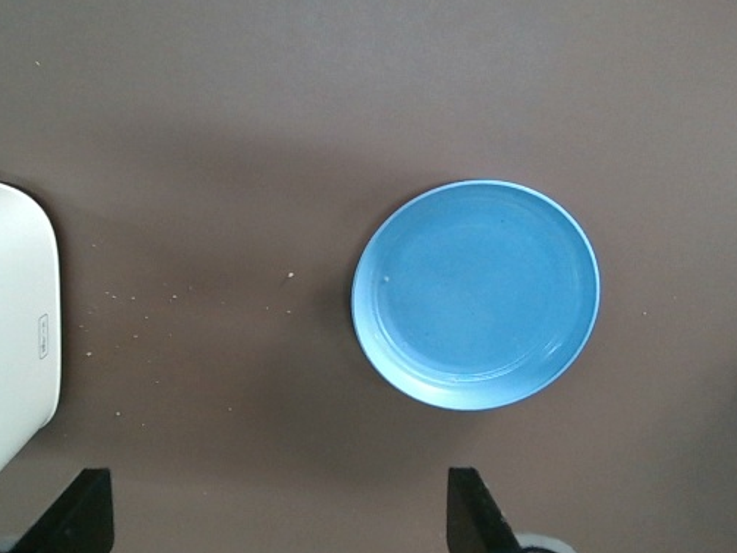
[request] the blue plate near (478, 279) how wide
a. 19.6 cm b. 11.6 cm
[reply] a
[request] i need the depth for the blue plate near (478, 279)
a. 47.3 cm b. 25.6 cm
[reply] a
